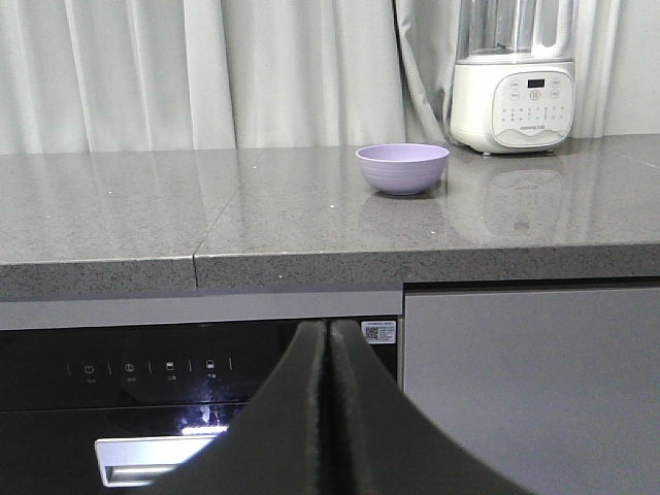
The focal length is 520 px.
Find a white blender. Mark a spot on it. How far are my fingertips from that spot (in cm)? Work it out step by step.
Where the fingertips would meet: pixel (329, 361), depth ≈ 12.0 cm
White blender: pixel (514, 87), depth ≈ 91.4 cm
Ahead = object depth - fingertip depth = 91.4 - 12.0 = 79.4 cm
Right of the fingertips ≈ 32.4 cm
Down from the fingertips ≈ -28.5 cm
Total distance = √(ahead² + right² + down²) = √(79.4² + 32.4² + (-28.5)²) = 90.4 cm
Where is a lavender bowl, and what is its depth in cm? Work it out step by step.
Pixel: (397, 169)
Edges: (361, 169), (443, 169)
Size in the image = 443 - 361 = 82 px
Actual size ≈ 11.4 cm
Depth = focal length · actual size / size in the image = 520 · 11.4 / 82 = 72.3 cm
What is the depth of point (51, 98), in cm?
113.1
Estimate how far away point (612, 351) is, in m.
0.609
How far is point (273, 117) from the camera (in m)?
1.153
